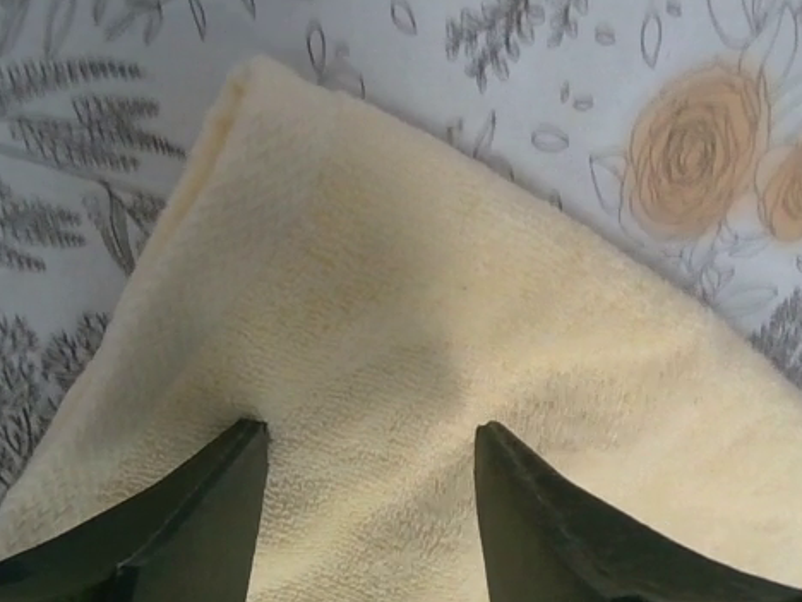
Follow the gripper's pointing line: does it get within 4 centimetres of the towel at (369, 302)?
yep
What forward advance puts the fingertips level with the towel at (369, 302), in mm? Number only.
15
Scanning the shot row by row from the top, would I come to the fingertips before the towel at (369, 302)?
nope
